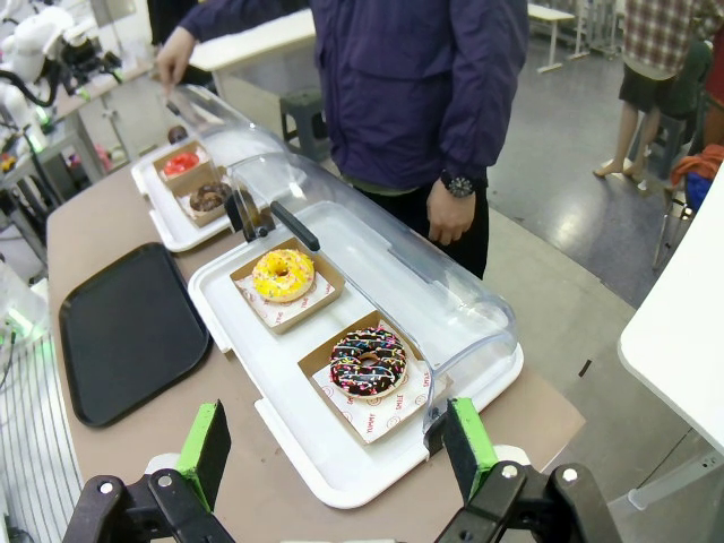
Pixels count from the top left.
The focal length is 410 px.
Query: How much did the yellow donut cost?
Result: Can't tell from the photo.
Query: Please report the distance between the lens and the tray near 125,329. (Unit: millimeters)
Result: The depth of the tray near 125,329 is 614 mm.
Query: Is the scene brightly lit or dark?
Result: The scene is brightly lit.
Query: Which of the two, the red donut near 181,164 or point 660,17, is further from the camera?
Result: For the red donut near 181,164 versus point 660,17, the deeper object is point 660,17.
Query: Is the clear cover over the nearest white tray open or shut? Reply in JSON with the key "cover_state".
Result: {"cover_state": "open"}
